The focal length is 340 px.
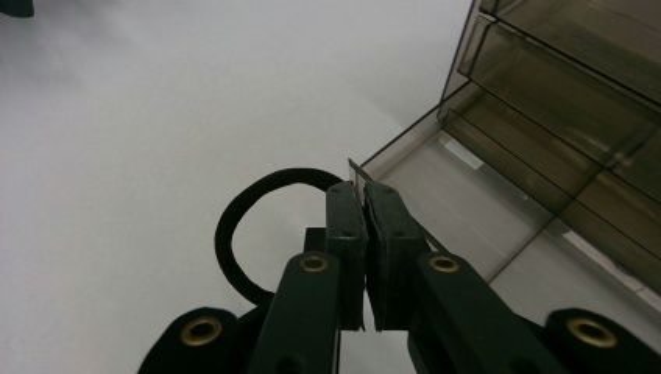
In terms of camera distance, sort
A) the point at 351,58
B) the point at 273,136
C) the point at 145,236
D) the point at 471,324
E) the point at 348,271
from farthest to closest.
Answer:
1. the point at 351,58
2. the point at 273,136
3. the point at 145,236
4. the point at 348,271
5. the point at 471,324

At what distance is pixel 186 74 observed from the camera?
0.781 feet

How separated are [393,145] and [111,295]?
6.16 inches

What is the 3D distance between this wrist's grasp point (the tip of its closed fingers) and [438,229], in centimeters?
7.5

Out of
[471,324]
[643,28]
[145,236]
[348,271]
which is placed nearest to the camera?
[471,324]

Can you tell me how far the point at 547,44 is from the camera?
0.419 feet

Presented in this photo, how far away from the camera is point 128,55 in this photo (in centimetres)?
25.3

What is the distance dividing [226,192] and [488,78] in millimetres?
145

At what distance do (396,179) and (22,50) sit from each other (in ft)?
1.003

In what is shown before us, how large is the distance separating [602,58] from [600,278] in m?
0.098

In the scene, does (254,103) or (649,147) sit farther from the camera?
(254,103)

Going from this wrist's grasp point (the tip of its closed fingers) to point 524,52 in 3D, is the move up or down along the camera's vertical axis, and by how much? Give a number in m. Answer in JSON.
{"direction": "up", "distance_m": 0.061}

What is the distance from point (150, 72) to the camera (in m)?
0.241

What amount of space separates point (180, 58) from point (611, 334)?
0.274 m

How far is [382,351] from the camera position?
14.4cm

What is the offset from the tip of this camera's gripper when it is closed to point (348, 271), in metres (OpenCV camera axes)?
(-0.005, 0.012, -0.038)

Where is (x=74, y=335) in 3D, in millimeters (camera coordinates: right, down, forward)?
(-118, 69, 155)

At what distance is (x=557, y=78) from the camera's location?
0.132 m

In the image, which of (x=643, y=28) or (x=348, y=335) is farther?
(x=348, y=335)

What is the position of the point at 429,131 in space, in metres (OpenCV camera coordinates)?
(0.058, -0.032, 0.199)

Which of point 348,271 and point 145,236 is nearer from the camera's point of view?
point 348,271

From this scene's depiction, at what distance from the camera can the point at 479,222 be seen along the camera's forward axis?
17.0cm

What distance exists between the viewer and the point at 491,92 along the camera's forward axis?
0.159 meters

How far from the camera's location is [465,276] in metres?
0.064

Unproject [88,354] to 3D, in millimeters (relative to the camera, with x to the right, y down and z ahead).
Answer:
(-108, 75, 151)

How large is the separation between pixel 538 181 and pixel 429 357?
138 millimetres

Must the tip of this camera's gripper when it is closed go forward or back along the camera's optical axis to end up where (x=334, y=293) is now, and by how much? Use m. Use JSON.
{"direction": "back", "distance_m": 0.053}
